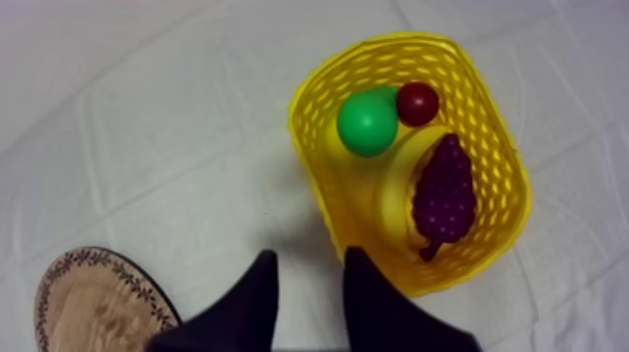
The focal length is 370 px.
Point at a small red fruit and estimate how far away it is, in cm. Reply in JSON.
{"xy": [416, 98], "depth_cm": 36.0}
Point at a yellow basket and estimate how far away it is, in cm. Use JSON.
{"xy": [394, 59], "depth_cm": 34.1}
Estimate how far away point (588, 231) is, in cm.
35.9
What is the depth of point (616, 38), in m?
0.386
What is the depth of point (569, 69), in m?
0.388
